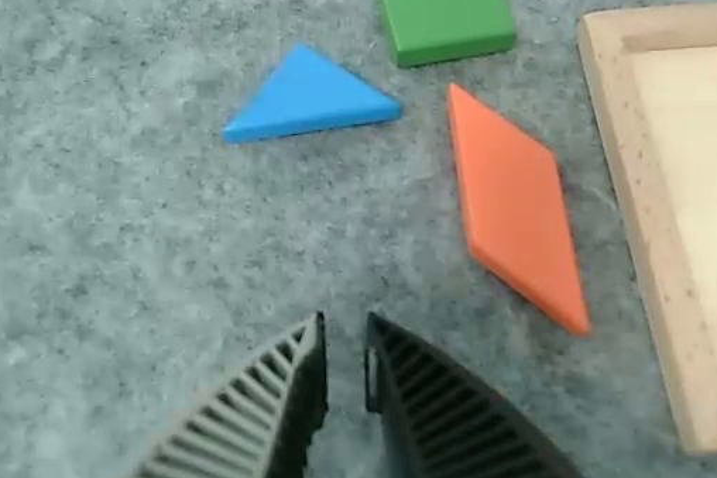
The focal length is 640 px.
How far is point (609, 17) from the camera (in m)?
0.172
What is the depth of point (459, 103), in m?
0.162
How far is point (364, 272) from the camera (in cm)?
15.4
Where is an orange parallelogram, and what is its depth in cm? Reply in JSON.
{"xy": [515, 207], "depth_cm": 15.2}
